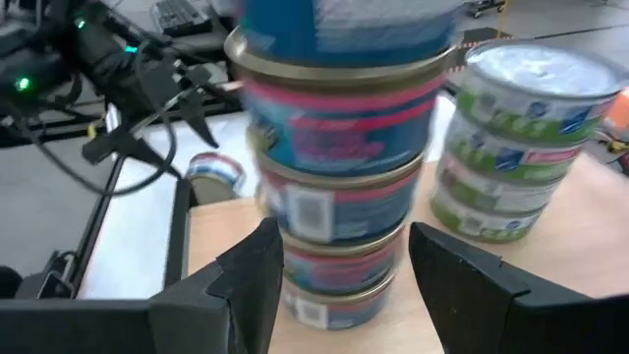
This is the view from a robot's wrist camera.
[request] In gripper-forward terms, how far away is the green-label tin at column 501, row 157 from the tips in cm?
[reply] 9.3 cm
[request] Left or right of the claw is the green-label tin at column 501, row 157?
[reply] right
